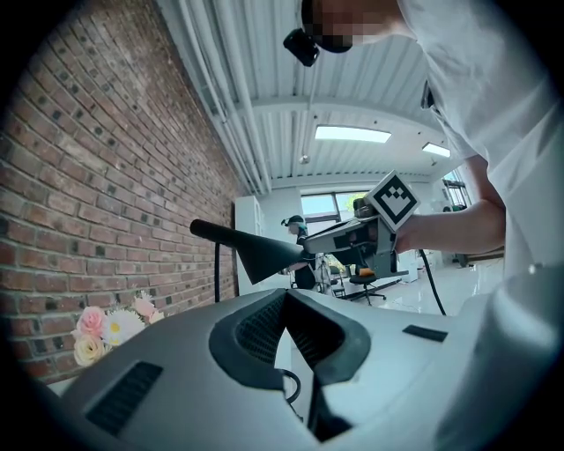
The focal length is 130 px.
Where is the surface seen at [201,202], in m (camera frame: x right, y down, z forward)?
(-0.673, -0.175, 0.994)

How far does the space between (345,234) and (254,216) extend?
1483mm

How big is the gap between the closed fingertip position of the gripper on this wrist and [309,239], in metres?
0.124

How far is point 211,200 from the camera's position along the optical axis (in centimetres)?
118.0

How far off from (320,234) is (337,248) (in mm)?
37

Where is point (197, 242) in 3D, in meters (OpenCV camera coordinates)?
(-0.640, 0.146, 0.898)

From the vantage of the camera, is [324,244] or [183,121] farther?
[183,121]

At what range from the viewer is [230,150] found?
165.5cm

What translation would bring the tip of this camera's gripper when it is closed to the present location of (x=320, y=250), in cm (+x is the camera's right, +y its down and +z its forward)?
(5.5, -0.7, 10.7)

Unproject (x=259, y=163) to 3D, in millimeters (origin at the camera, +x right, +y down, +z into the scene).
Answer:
(-363, -940, 1961)

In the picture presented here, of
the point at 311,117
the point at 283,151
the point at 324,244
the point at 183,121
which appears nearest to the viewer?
the point at 324,244

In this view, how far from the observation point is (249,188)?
2818 mm

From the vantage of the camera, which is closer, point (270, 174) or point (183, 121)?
point (183, 121)

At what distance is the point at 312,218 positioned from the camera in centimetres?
330.6

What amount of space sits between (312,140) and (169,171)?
2.189m

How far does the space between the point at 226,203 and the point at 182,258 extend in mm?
932

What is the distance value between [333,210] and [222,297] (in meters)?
3.136

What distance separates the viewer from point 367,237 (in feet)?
0.609

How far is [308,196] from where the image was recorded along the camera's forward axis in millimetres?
3458

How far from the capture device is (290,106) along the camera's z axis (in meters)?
1.250

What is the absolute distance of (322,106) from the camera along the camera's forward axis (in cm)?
125.5

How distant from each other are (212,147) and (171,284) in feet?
4.356

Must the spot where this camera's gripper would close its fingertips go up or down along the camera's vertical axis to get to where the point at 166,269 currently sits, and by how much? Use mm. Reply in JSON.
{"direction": "down", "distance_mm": 201}

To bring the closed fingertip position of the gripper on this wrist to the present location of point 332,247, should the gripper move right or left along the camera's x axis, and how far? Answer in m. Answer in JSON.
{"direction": "right", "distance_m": 0.072}

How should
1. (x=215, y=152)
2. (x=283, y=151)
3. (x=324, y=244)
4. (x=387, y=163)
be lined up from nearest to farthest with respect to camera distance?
(x=324, y=244) → (x=215, y=152) → (x=283, y=151) → (x=387, y=163)

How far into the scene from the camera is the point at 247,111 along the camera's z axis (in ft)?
3.579

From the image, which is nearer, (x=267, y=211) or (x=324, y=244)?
(x=324, y=244)
